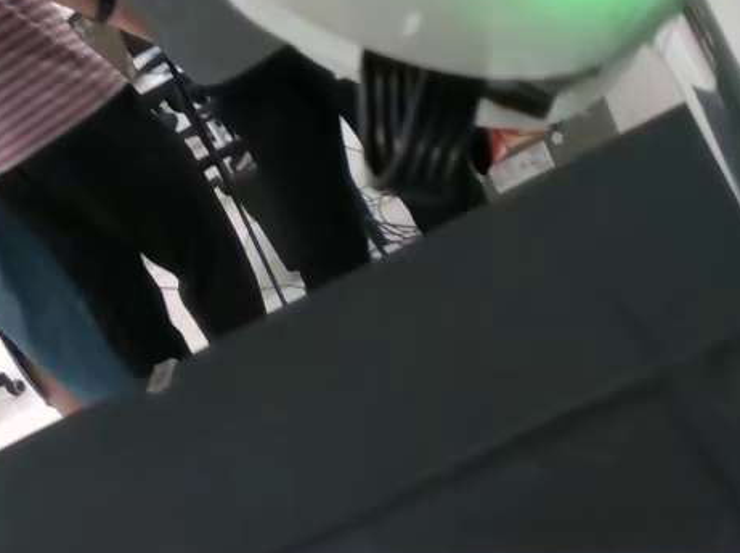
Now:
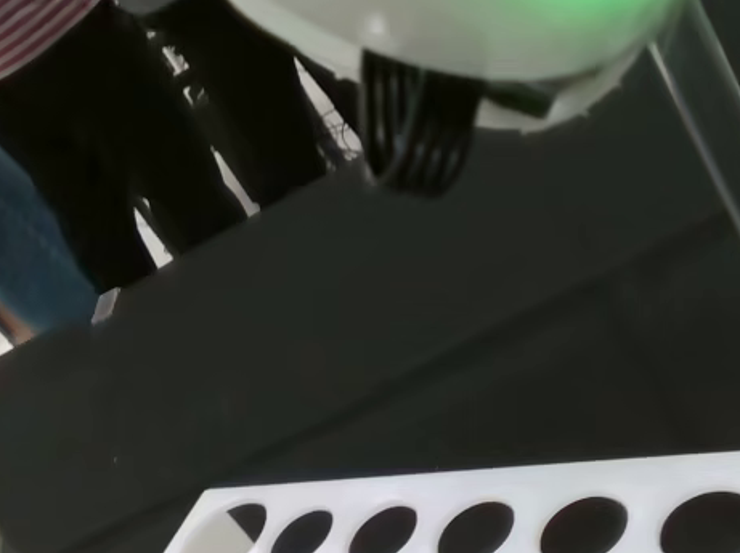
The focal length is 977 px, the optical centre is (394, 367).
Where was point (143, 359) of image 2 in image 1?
[200, 431]
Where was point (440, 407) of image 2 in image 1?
[503, 493]
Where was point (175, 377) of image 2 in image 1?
[233, 450]
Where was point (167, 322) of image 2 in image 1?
[223, 395]
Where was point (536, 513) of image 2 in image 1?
out of view
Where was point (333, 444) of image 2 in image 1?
[394, 525]
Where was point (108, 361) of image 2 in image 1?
[164, 431]
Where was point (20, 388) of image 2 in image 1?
[75, 455]
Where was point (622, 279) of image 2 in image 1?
[683, 374]
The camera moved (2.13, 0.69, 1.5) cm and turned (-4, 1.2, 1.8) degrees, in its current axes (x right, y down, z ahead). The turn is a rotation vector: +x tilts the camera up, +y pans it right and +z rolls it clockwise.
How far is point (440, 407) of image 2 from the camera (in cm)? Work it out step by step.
Match in image 1: (503, 493)
Lens distortion: small
With the camera's turn undone = (503, 493) rotated by (4, -1.2, -1.8) degrees = (484, 421)
Disparity in x = 484 - 440 = 44 px
Pixels from centre = 484 - 394 = 90 px
Depth = (focal length * move right - pixels from centre * move ahead) / disparity = (977 * 2.13 - 90 * 1.5) / 44 = (2081.01 - 135) / 44 = 1946.01 / 44 = 44.2 cm
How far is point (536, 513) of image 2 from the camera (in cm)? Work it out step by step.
Match in image 1: out of view, so can't triangulate
Depth ~ 23.7 cm
